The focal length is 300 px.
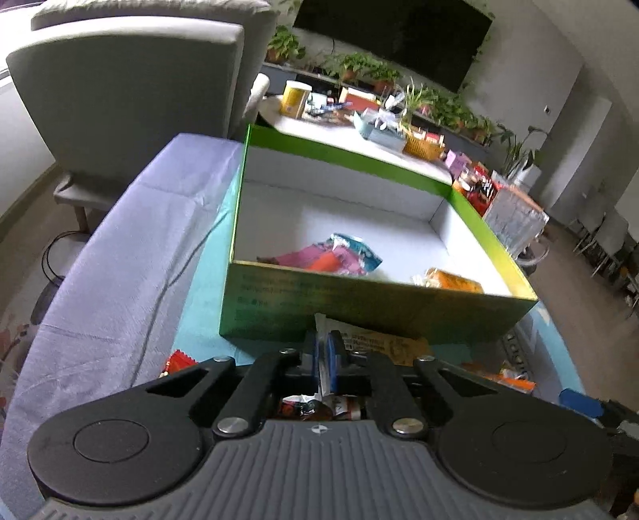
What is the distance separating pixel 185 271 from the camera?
0.706 feet

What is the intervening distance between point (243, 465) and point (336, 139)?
93.4 cm

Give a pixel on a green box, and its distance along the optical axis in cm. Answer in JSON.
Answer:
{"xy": [372, 308], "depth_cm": 18.9}

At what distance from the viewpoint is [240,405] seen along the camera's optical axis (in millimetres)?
67

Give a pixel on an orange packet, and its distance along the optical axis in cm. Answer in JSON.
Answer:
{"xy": [451, 280], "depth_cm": 25.4}

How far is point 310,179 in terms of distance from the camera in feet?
1.122

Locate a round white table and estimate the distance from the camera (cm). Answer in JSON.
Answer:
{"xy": [352, 136], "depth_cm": 94.1}

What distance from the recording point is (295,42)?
1.819 m

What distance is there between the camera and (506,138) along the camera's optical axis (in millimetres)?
2499

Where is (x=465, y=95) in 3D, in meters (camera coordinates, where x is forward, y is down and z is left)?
(2.324, -1.701, -1.427)

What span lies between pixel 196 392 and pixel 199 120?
1.978ft

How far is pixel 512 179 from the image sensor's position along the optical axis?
108.67 inches

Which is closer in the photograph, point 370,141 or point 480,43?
point 370,141

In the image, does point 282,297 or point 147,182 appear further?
point 147,182

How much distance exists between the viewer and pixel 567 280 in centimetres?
218.4

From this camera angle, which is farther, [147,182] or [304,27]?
[304,27]

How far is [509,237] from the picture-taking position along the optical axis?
0.356 meters

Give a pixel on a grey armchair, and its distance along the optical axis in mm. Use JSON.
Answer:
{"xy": [132, 92], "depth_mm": 423}

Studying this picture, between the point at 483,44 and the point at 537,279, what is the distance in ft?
7.222

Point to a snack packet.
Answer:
[322, 344]

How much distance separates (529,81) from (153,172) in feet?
11.773

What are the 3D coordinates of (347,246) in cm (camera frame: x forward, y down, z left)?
(28.3, -2.2, -2.7)
